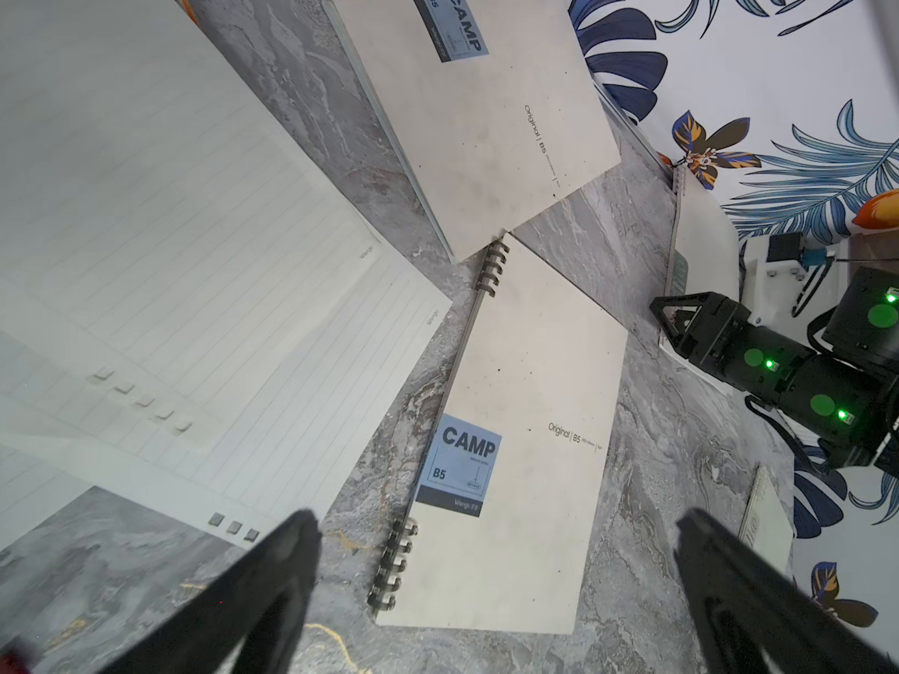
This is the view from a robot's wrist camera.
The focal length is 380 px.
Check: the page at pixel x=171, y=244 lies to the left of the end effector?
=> Yes
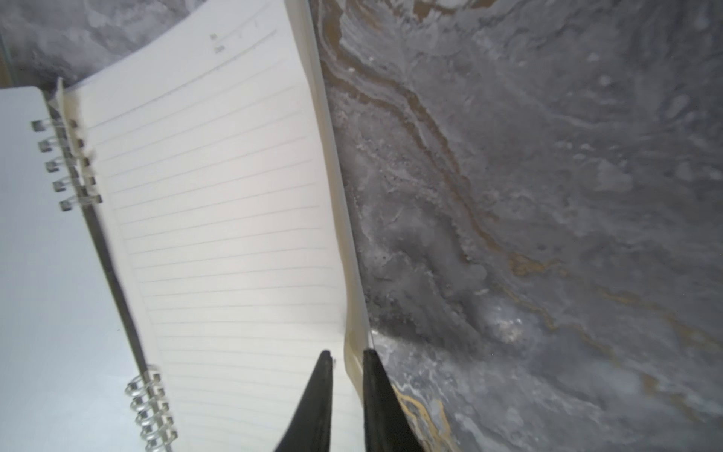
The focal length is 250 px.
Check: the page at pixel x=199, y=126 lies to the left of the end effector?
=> Yes
